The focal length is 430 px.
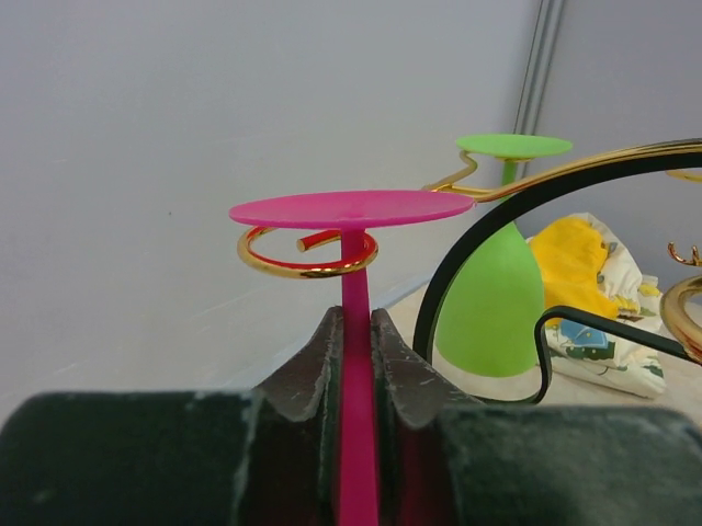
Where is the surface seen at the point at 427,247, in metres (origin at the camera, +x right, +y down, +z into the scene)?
(0.108, -0.025, 0.658)

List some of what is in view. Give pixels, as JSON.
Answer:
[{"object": "gold curl", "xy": [308, 258]}]

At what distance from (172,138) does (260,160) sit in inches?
3.27

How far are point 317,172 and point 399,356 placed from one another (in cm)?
36.1

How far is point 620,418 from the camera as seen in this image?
0.033 metres

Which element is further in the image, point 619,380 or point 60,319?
point 619,380

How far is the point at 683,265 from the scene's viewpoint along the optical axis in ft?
2.227

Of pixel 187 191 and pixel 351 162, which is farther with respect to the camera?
pixel 351 162

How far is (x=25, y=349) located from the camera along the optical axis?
285 mm

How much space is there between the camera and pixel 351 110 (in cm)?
44.4

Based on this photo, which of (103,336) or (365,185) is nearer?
(103,336)

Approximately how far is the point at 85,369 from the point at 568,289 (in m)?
0.493

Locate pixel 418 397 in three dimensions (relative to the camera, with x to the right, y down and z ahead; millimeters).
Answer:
(11, 23, 75)

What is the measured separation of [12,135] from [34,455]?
0.286m

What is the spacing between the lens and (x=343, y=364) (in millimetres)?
128

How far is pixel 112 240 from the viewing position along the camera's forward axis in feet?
1.000

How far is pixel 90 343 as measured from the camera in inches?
12.49

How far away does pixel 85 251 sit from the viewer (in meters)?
0.293
